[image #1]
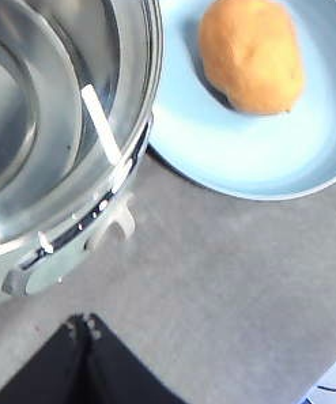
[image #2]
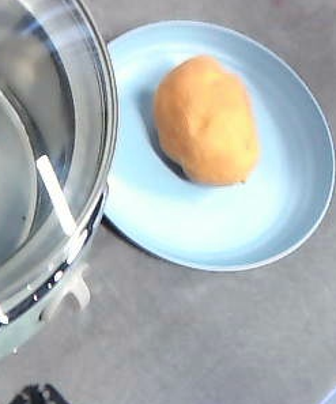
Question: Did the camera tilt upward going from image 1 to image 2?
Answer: yes

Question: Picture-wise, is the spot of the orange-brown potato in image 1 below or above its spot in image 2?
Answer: above

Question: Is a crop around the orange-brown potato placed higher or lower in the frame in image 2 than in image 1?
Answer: lower

